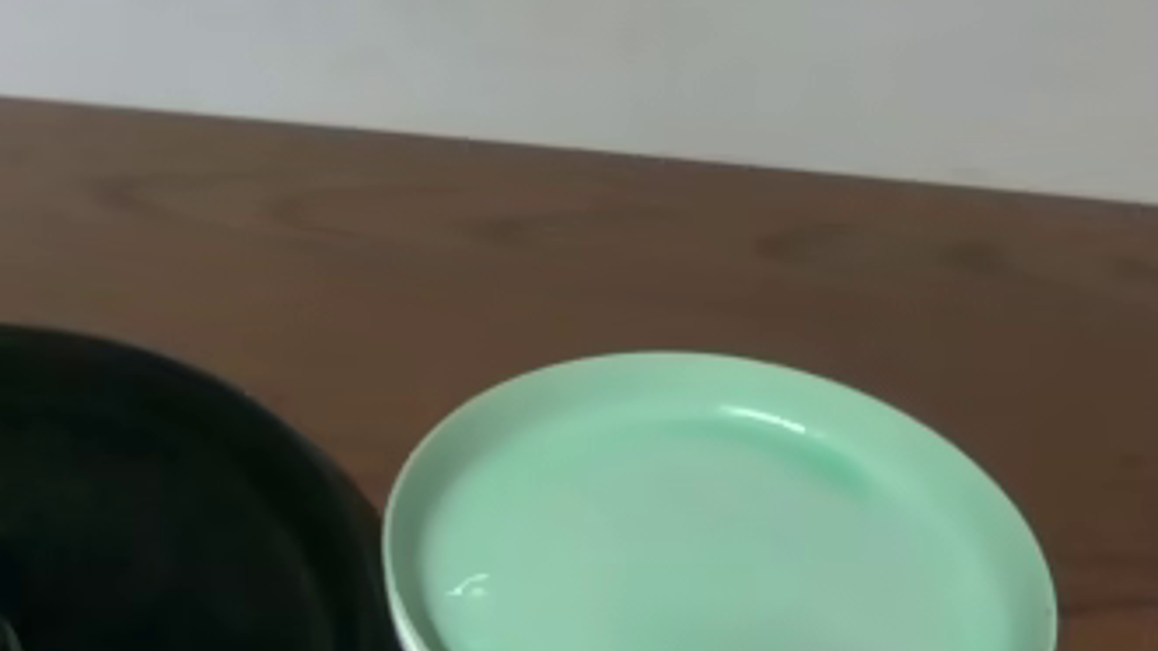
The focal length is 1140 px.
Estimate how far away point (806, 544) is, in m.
0.35
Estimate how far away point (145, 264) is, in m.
0.51
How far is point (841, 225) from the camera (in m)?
0.56
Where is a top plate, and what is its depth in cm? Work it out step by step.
Position in the image: (722, 586)
Edge pixels: (390, 584), (1051, 584)
Apparent size = 1051 − 390 = 661 px
Physical size ≈ 18.4 cm
Depth = focal length × physical size ÷ apparent size = 1140 × 18.4 ÷ 661 = 31.7 cm
